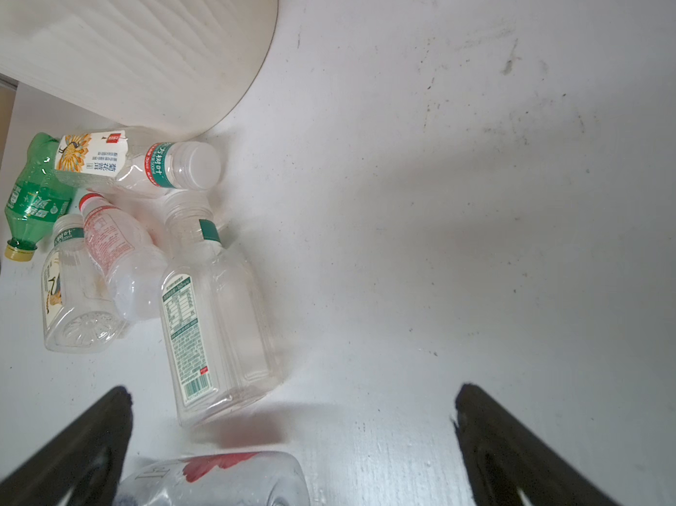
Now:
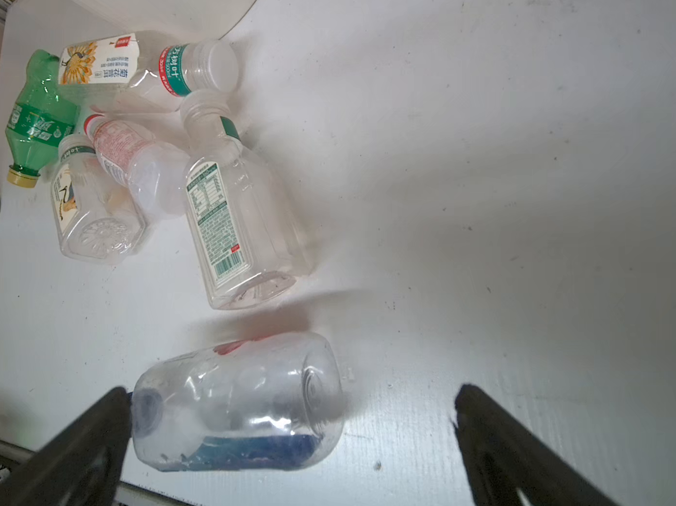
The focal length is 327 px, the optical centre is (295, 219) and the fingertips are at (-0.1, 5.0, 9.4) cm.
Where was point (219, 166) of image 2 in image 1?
[192, 279]
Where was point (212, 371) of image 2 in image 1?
[184, 492]
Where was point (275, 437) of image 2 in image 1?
out of view
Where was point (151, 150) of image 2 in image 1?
[130, 257]
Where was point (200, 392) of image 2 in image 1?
[176, 503]
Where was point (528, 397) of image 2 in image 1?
out of view
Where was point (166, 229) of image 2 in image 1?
[146, 326]
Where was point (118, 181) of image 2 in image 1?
[102, 277]
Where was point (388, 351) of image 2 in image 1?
[359, 476]
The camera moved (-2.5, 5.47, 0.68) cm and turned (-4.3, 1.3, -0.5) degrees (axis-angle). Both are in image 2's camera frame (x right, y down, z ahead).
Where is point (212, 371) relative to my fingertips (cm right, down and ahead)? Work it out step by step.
Same point in image 1: (184, 492)
Lens distortion: small
With the camera's turn undone = (184, 492) rotated by (4.3, -1.3, 0.5) degrees = (180, 454)
Disparity in y = 454 − 371 = 83 px
Pixels from centre = 454 − 219 = 235 px
Depth = (focal length × move down − pixels from centre × move ahead) / disparity = (327 × 5.47 − 235 × 0.68) / 83 = (1788.69 − 159.8) / 83 = 1628.89 / 83 = 19.6 cm
Right of the camera ≈ -5.0 cm
Down from the camera ≈ 8.6 cm
From the fingertips = (right, down, depth) − fingertips = (-5.0, 8.6, 19.6) − (-0.1, 5.0, 9.4) = (-4.9, 3.6, 10.2) cm
Between the fingers? no
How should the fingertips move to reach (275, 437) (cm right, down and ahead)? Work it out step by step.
Same point in image 1: out of view, so can't triangulate
Depth ≈ 16.5 cm
Right of the camera ≈ -1.0 cm
Down from the camera ≈ 10.4 cm
From the fingertips = (right, down, depth) − fingertips = (-1.0, 10.4, 16.5) − (-0.1, 5.0, 9.4) = (-0.9, 5.4, 7.1) cm
Between the fingers? no
